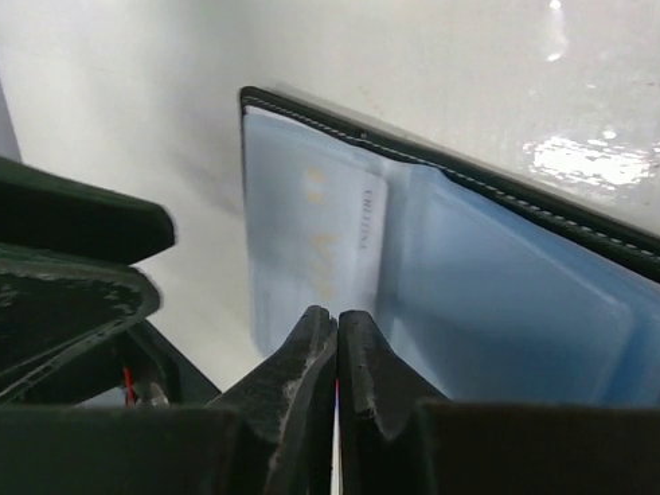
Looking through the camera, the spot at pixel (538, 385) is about 12.0 cm away.
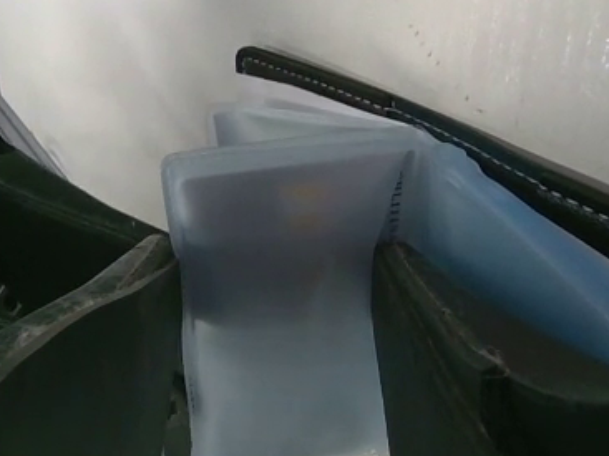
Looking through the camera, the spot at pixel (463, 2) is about 12.3 cm away.
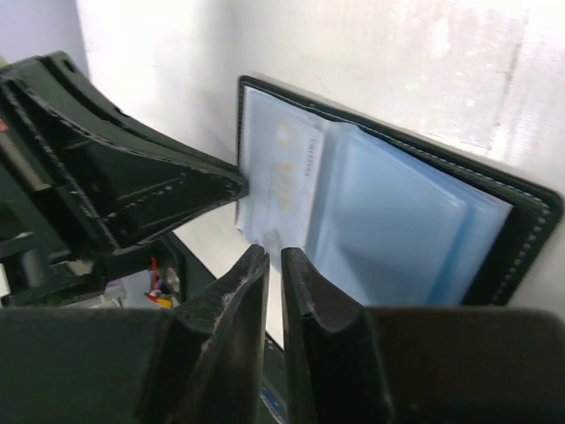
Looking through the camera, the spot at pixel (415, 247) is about 12.7 cm away.
